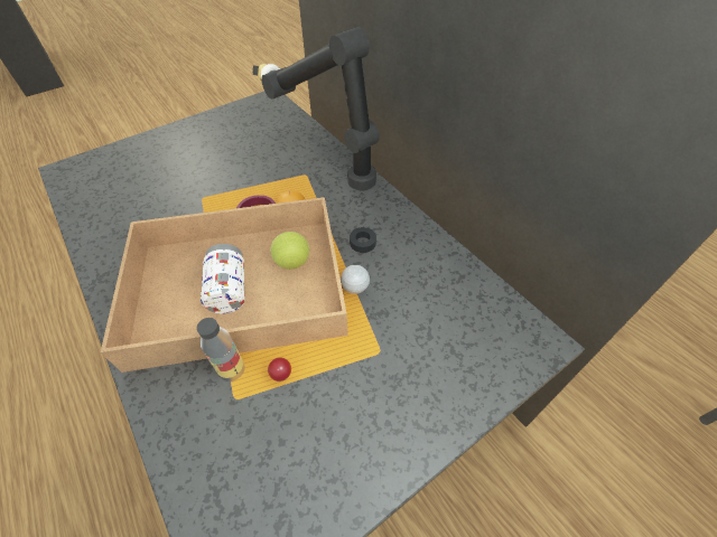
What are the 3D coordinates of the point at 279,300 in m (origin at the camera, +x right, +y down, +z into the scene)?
(-0.155, 0.063, 0.806)

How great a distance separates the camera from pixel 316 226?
0.931 metres

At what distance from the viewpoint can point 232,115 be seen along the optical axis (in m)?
1.228

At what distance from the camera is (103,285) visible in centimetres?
83.7

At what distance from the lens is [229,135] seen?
116.3cm

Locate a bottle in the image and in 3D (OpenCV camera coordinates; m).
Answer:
[220,349], at (-0.210, 0.124, 0.626)

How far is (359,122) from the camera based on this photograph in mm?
886

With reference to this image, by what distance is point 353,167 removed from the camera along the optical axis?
0.991m

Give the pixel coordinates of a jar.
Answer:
[223,279]

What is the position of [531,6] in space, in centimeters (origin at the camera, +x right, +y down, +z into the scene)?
(27.6, -41.8, 65.5)

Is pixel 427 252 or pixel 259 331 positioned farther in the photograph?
pixel 427 252

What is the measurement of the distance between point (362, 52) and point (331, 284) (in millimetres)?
460

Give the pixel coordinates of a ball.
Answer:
[279, 369]

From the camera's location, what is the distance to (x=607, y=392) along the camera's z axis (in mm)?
1343

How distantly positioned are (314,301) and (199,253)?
284 mm

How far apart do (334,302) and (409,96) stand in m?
0.552

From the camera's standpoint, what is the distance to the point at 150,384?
70.4cm

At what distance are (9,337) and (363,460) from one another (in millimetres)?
1543

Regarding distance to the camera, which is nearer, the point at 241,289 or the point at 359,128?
the point at 241,289

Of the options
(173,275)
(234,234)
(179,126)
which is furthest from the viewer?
(179,126)
